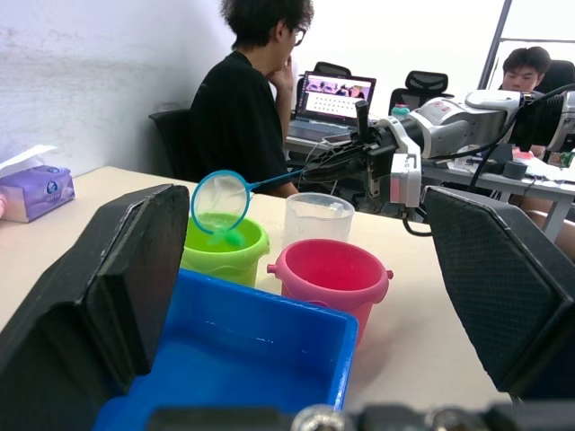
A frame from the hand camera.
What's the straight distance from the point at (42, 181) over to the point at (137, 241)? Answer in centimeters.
That's roughly 63.0 cm.
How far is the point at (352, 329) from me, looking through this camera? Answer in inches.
11.0 in or so.
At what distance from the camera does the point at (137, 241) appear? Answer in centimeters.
It's about 6.3 cm away.
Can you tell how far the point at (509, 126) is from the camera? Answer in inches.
Approximately 15.5 in.
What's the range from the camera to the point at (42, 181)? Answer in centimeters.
Looks like 57.0 cm.
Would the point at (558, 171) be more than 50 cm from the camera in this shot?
Yes.
